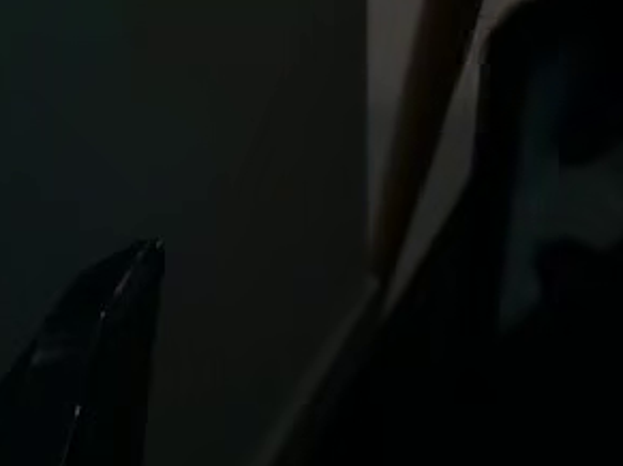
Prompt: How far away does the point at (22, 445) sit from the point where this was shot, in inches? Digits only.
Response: 3.0

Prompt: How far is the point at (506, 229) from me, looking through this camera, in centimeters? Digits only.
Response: 12.7

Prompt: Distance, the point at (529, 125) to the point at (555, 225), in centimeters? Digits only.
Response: 2.0

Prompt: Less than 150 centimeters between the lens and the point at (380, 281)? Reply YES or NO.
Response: YES

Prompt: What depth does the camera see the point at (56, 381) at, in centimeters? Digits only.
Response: 8.2

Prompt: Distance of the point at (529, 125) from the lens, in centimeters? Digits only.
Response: 12.2

